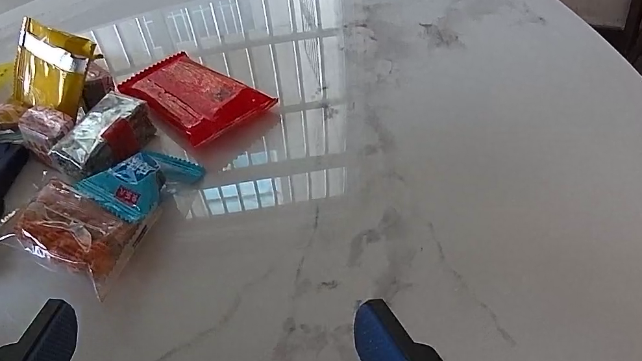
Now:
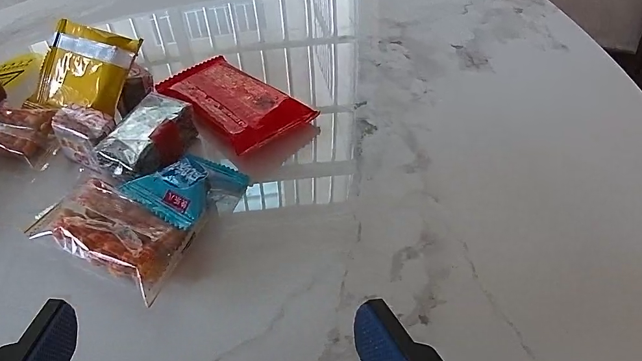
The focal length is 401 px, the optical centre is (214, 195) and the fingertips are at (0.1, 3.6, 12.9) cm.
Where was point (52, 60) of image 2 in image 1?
[22, 61]
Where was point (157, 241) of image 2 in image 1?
[108, 236]
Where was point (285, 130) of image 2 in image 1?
[242, 119]
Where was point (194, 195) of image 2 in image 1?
[145, 189]
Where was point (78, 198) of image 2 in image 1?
[39, 199]
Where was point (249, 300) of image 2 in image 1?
[202, 291]
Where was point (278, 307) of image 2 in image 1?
[234, 297]
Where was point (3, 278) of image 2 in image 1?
out of view
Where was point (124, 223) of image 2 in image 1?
[79, 220]
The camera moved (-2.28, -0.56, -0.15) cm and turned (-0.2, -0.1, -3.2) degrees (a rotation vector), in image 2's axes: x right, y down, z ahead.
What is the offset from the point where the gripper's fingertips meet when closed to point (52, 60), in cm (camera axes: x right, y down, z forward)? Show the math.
Same point in image 1: (22, 61)
Lens distortion: too large to triangulate
Depth by eye: about 29.0 cm
Right of the camera: about -12.9 cm
Down from the camera: about -10.8 cm
Offset = (right, down, depth) - fingertips = (-12.9, -10.8, 29.0) - (0.1, 3.6, 12.9) = (-13.0, -14.4, 16.1) cm
Would the fingertips close on that exact spot? no
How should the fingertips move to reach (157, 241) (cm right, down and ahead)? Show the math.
Same point in image 1: (108, 236)
Lens distortion: small
With the camera's turn undone = (108, 236) rotated by (0.2, 0.1, 3.2) degrees = (107, 229)
Parallax in x = 107 - 157 = -50 px
Pixels from centre = 107 - 214 = -107 px
Depth = (focal length * move right - pixels from centre * move ahead) / parallax = (401 * (-2.28) - (-107) * (-0.15)) / (-50) = (-914.28 - 16.05) / (-50) = -930.33 / (-50) = 18.6 cm
Right of the camera = (x - centre x) * depth / focal length = (157 - 214) * 18.6 / 401 = -2.6 cm
Down from the camera = (y - centre y) * depth / focal length = (241 - 195) * 18.6 / 401 = 2.1 cm
Offset = (right, down, depth) - fingertips = (-2.6, 2.1, 18.6) - (0.1, 3.6, 12.9) = (-2.7, -1.5, 5.7) cm
Would the fingertips close on that exact spot? no
